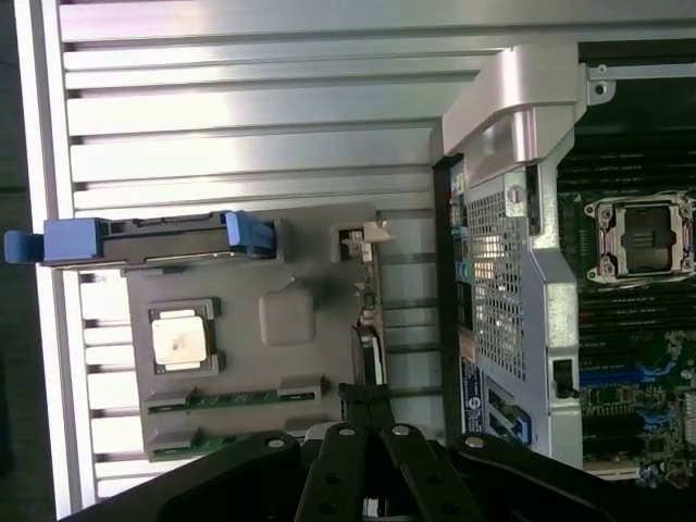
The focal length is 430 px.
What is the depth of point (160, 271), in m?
0.33
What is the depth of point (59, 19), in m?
0.37
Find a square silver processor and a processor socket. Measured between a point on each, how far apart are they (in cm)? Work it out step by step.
Square silver processor: pixel (176, 340), depth: about 35.3 cm
Processor socket: pixel (642, 233), depth: about 36.5 cm
Difference in the image plane: about 40.5 cm
Depth difference = 36.5 - 35.3 = 1.2 cm
Total distance = sqrt(difference in the image plane^2 + depth difference^2) = sqrt(40.5^2 + 1.2^2) = 40.5 cm
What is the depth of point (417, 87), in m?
0.38
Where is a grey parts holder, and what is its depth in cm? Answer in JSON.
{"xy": [288, 315], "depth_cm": 23.2}
